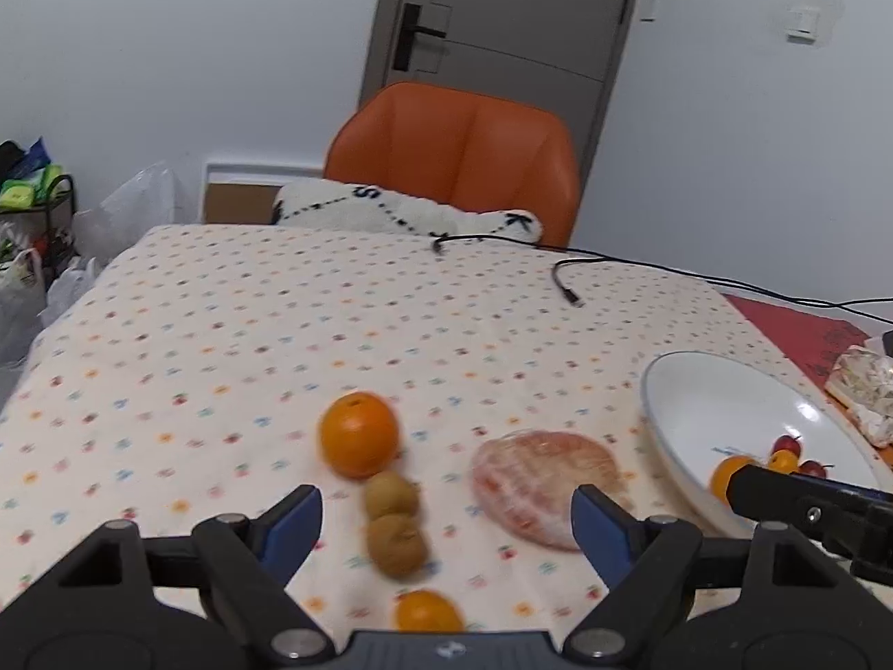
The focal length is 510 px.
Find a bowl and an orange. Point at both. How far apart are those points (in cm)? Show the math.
Bowl: at (711, 407), depth ≈ 35.5 cm
Orange: at (360, 433), depth ≈ 23.8 cm
Gap across the image ≈ 24.3 cm
Depth gap = 35.5 - 23.8 = 11.7 cm
Total distance = √(gap across the image² + depth gap²) = √(24.3² + 11.7²) = 27.0 cm
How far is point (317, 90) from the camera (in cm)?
145.1
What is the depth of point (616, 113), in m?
1.621
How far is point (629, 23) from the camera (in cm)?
147.4
